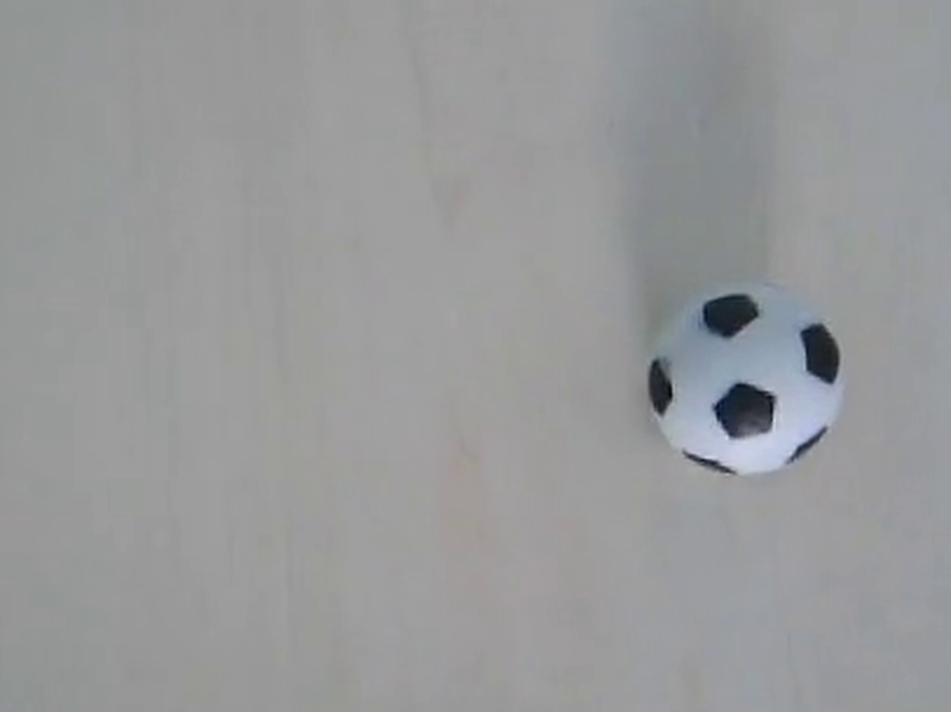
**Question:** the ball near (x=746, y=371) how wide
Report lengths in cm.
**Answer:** 3.3 centimeters

